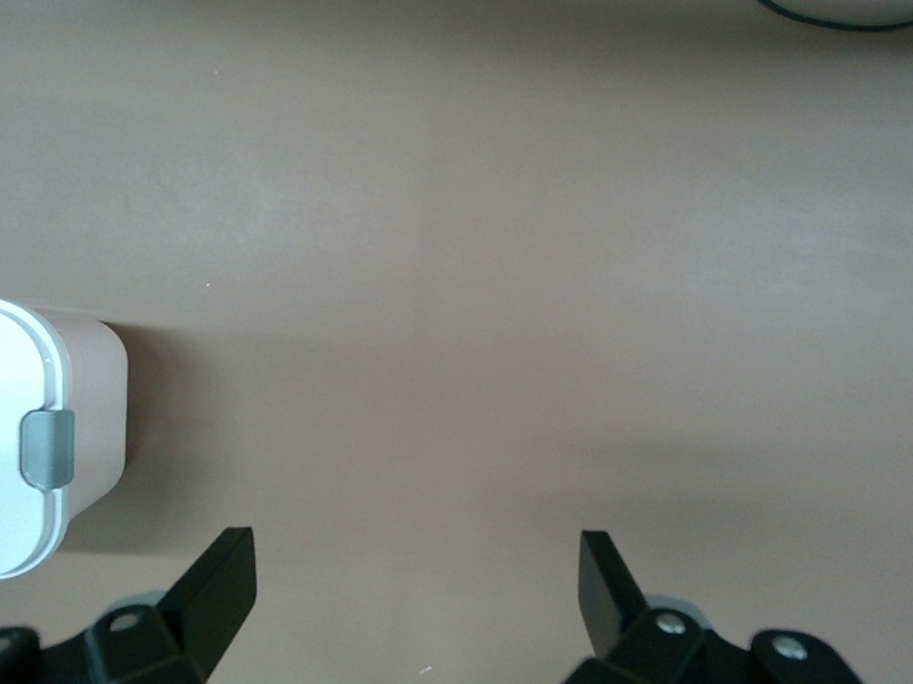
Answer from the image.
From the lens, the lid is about 443 millimeters away.
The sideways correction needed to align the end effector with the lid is 330 millimeters to the left.
